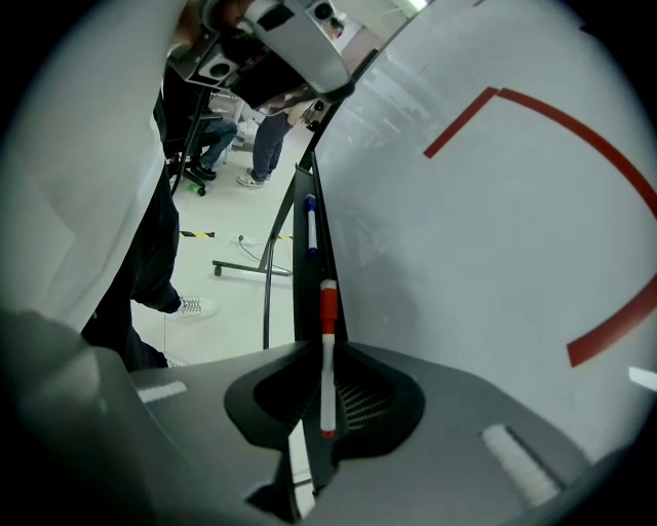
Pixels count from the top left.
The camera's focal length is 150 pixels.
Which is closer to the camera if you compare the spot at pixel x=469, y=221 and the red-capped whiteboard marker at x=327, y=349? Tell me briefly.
I'd say the spot at pixel x=469, y=221.
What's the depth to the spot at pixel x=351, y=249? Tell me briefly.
Depth: 15.3 cm.
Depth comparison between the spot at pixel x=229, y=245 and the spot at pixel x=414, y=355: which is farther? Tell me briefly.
It would be the spot at pixel x=229, y=245.
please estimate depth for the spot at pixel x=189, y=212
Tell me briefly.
Somewhere near 82.1 cm.
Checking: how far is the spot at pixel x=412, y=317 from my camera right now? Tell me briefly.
Close to 8.5 cm.
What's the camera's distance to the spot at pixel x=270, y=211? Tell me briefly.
I'd estimate 117.6 cm.
